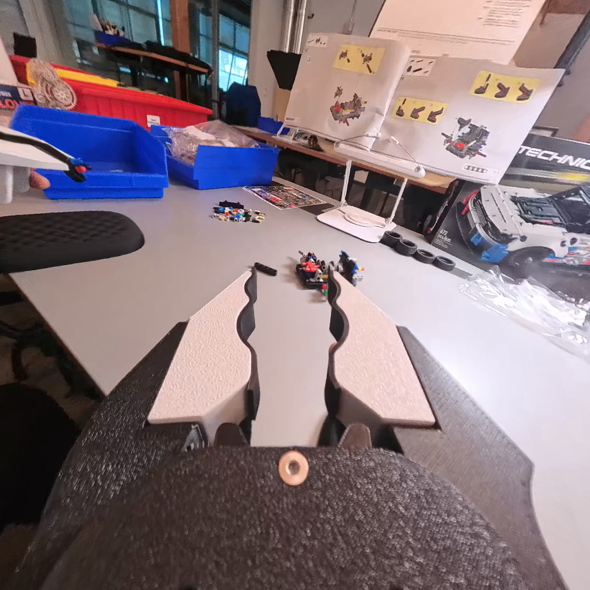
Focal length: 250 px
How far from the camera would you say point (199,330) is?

about 9 centimeters

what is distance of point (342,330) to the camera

about 10 centimeters

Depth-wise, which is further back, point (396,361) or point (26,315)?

point (26,315)

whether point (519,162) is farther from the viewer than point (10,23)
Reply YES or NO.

NO

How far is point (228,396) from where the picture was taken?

about 7 centimeters

